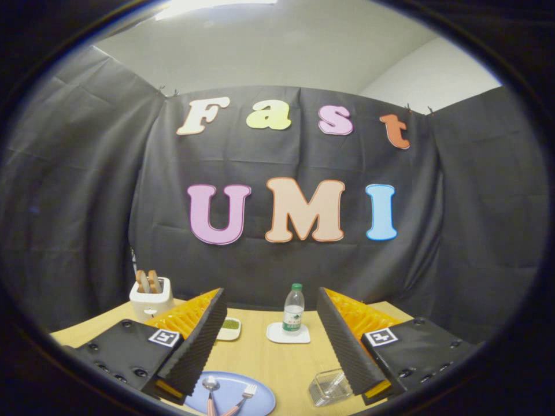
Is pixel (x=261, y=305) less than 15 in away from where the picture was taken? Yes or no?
no
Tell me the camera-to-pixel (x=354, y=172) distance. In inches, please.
33.7 in, roughly.
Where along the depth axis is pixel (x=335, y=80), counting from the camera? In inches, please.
It's roughly 67.6 in from the lens.
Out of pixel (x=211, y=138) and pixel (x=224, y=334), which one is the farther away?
Pixel (x=211, y=138), I'd say.
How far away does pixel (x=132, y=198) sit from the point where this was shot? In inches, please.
Estimated at 32.6 in.
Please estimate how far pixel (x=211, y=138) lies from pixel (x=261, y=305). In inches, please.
About 38.5 in, straight-line.
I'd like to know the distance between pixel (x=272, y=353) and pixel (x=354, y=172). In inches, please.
Close to 36.0 in.
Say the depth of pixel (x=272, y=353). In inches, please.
I'd say 15.1 in.
